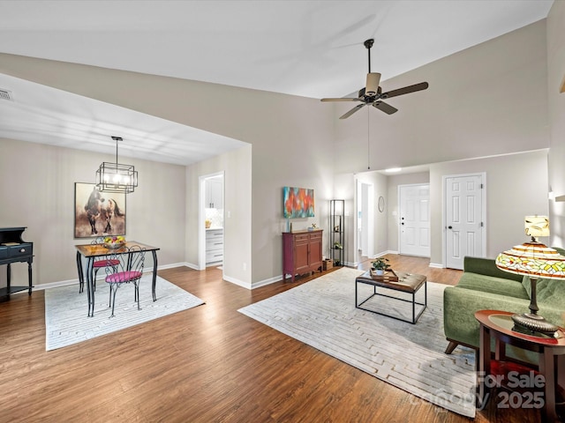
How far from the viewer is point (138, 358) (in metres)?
2.23

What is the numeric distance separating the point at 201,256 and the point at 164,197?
168 cm

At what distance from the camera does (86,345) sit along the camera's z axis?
2434mm

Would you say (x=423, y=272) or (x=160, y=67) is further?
(x=423, y=272)

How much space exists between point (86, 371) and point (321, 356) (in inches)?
82.6

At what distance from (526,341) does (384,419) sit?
3.32ft

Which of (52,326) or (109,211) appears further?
(109,211)

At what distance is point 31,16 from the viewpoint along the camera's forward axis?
175cm

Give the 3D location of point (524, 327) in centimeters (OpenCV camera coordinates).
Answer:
(159, 76, 154)

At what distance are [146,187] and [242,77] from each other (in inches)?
135

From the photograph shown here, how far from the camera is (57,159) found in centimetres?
425

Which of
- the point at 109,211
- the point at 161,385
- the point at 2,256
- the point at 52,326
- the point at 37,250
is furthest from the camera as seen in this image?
the point at 109,211

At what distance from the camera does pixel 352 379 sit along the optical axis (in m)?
1.94

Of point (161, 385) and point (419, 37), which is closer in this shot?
point (161, 385)

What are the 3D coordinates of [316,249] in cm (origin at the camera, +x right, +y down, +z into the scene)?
(74, 84, 510)

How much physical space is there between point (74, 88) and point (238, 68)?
1856 millimetres

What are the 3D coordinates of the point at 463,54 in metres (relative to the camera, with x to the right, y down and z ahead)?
(3.24, -2.82, 4.19)

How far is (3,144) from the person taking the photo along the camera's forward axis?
3.77 m

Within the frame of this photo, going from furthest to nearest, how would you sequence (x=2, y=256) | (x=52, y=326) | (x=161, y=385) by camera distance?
(x=2, y=256), (x=52, y=326), (x=161, y=385)

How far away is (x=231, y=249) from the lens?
4574mm

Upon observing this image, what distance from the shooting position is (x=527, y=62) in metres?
3.65

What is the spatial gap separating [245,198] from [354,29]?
2903mm

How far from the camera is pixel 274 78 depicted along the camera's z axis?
12.3 feet
